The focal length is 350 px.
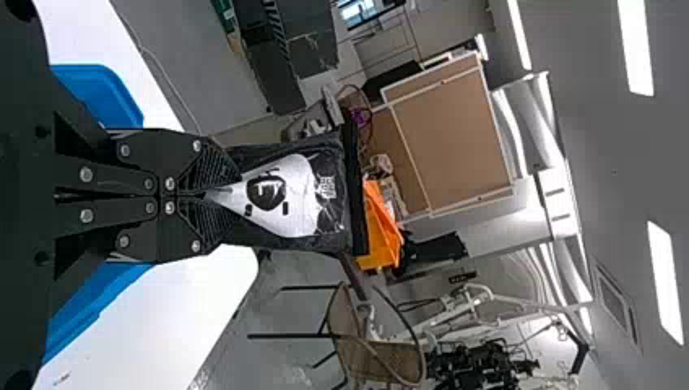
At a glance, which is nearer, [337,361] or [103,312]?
[103,312]

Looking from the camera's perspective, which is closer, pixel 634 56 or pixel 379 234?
pixel 379 234

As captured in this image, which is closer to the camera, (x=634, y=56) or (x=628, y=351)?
(x=634, y=56)

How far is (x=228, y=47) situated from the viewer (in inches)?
108.47

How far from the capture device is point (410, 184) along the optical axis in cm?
376.7

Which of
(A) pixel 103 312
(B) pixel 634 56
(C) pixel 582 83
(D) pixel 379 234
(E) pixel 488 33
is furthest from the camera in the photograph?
(E) pixel 488 33

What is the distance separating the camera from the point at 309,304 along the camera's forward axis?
8.291 ft

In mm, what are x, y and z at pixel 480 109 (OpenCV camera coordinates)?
(1278, -821, 3435)

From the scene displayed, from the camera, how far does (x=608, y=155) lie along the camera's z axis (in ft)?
10.713

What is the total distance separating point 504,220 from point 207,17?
420.9 centimetres

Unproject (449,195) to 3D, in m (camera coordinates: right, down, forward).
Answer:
(1.066, 0.023, 3.762)

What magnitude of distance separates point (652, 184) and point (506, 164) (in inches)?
45.81

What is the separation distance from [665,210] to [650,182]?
0.238m

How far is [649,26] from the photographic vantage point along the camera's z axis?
7.559 ft

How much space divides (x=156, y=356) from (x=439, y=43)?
539.2 cm

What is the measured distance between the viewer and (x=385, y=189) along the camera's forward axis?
1753 mm

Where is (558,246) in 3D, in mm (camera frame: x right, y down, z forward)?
(2657, 669, 4458)

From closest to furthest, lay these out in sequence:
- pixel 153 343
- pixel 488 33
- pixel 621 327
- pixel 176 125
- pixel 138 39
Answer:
1. pixel 153 343
2. pixel 176 125
3. pixel 138 39
4. pixel 621 327
5. pixel 488 33

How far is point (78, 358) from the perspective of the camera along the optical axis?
0.374m

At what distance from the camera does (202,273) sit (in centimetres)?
58.5

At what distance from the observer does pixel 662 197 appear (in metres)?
2.757

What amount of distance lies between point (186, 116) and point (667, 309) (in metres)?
4.229

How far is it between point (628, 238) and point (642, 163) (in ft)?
3.153
